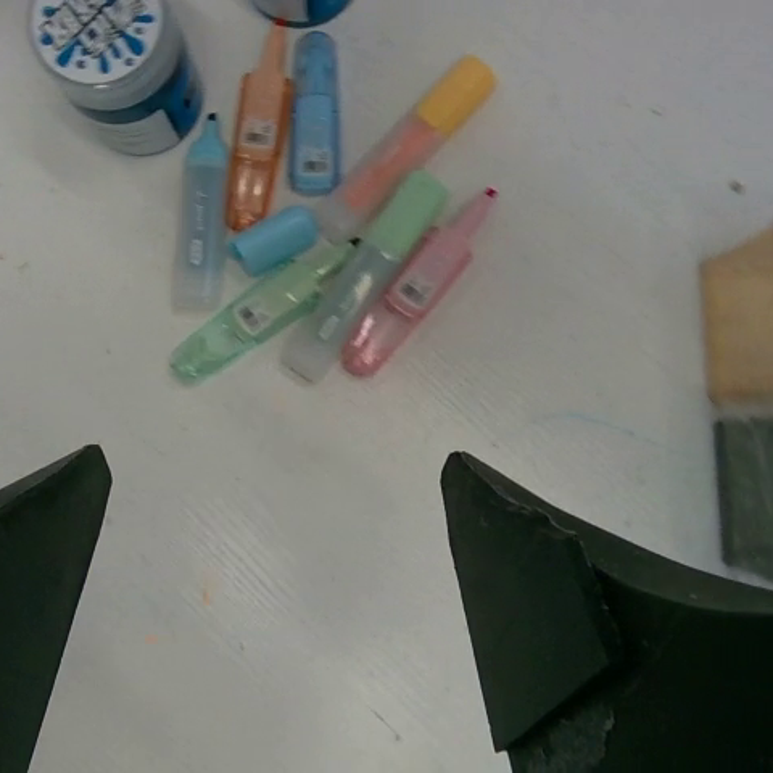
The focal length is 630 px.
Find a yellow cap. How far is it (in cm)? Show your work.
Position in the image: (466, 87)
Edge pixels: (430, 122), (486, 67)
Apparent size = sqrt((486 - 430)^2 + (122 - 67)^2) = 78 px
Physical size ≈ 4.0 cm
Distance = focal length * physical size / apparent size = 630 * 4.0 / 78 = 32.3 cm
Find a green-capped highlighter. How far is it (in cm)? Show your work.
Position in the image: (279, 298)
Edge pixels: (173, 371), (355, 249)
Apparent size = sqrt((355 - 173)^2 + (371 - 249)^2) = 219 px
Physical size ≈ 11.4 cm
Distance = focal length * physical size / apparent size = 630 * 11.4 / 219 = 32.8 cm
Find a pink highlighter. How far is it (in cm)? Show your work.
Position in the image: (440, 261)
Edge pixels: (351, 374), (495, 190)
Apparent size = sqrt((495 - 351)^2 + (374 - 190)^2) = 234 px
Physical size ≈ 12.1 cm
Distance = focal length * physical size / apparent size = 630 * 12.1 / 234 = 32.6 cm
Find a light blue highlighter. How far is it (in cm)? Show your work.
Position in the image: (316, 161)
Edge pixels: (315, 33), (315, 194)
Apparent size = 194 - 33 = 161 px
Physical size ≈ 8.7 cm
Distance = focal length * physical size / apparent size = 630 * 8.7 / 161 = 34.0 cm
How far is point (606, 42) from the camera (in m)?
0.328
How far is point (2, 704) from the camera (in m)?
0.100
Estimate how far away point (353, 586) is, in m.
0.323
